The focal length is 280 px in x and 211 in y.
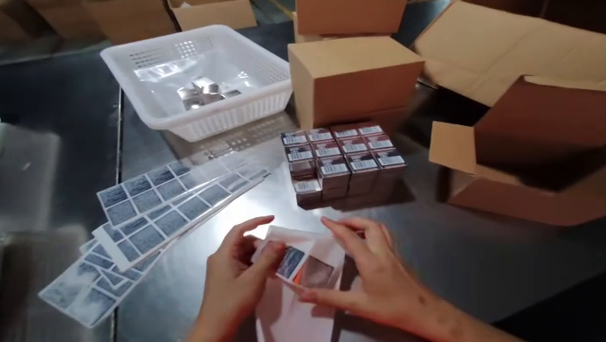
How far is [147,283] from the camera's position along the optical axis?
398 millimetres

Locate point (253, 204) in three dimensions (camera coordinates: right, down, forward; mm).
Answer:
(-266, 232, 1520)

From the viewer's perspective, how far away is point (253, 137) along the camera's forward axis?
57.5cm

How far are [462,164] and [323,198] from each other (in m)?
0.211

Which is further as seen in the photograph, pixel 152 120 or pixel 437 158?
pixel 152 120

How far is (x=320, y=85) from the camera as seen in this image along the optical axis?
36.2 cm

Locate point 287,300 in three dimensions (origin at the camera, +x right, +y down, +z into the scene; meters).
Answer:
(-0.017, 0.187, 0.328)

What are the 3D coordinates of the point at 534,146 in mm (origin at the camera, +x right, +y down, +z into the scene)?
(341, -48, 400)

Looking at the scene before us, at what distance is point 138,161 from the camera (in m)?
0.544

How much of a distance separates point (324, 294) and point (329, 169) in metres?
0.189

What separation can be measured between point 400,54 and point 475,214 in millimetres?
350

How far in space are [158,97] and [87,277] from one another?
0.463m

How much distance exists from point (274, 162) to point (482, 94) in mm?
406

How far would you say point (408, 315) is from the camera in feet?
0.906

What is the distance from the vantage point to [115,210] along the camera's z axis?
46.7 centimetres

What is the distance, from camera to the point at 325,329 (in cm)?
33.0

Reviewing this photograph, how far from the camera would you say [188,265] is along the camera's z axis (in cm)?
41.4

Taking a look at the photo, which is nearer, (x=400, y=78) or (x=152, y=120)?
(x=400, y=78)

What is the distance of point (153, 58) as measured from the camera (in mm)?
676

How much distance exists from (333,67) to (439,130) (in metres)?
0.207
